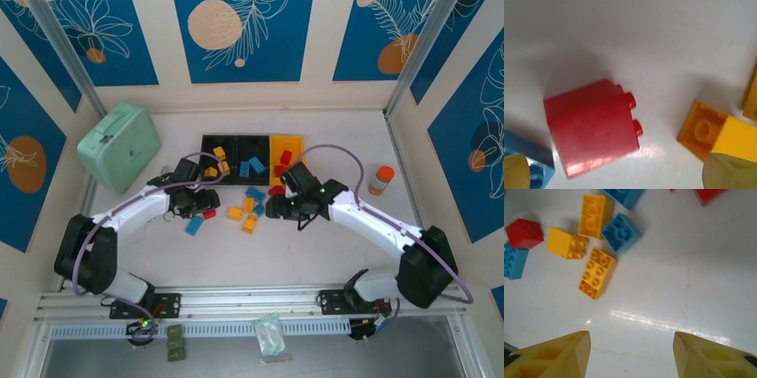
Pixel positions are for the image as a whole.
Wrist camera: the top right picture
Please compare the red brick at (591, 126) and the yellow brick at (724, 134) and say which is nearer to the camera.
red brick
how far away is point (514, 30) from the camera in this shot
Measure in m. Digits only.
0.118
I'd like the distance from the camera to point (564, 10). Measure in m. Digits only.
0.125
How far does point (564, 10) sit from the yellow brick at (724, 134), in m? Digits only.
0.113
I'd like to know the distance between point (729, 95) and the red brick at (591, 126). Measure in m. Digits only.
0.113
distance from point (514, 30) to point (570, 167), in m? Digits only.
0.072
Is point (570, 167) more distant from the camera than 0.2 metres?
No.
